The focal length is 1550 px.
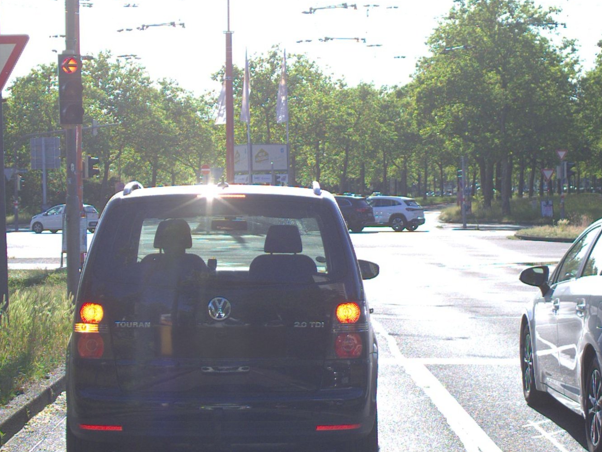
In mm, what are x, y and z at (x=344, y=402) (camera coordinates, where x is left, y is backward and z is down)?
(-218, -7833, 886)

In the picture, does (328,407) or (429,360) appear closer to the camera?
(328,407)

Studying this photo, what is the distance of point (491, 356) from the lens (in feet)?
51.3

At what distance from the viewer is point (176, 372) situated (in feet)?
26.3

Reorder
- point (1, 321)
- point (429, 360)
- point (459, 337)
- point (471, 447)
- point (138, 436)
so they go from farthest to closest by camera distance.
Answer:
1. point (459, 337)
2. point (429, 360)
3. point (1, 321)
4. point (471, 447)
5. point (138, 436)

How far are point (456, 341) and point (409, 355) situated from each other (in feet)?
6.51

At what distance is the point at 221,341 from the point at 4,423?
240 cm

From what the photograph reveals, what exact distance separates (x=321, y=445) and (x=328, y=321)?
25.3 inches

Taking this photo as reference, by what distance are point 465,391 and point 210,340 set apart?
16.8 ft

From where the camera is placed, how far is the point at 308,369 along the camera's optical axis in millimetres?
8040

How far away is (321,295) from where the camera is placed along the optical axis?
316 inches

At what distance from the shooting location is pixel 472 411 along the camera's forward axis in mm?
11515

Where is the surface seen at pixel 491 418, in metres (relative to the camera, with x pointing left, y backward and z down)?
(-1.37, -11.16, 1.37)

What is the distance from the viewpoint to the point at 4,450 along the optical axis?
9314 millimetres

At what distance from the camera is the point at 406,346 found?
664 inches

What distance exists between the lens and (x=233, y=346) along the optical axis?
26.4 ft

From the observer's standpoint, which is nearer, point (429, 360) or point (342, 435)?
point (342, 435)

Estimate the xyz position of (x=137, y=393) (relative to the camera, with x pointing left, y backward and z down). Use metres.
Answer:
(0.85, -7.99, 0.86)

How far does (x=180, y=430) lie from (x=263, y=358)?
565 mm

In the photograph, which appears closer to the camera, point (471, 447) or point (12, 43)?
point (471, 447)

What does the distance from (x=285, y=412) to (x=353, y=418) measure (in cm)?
35

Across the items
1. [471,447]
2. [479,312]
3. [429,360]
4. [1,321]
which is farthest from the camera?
[479,312]

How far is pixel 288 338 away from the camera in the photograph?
8.07m
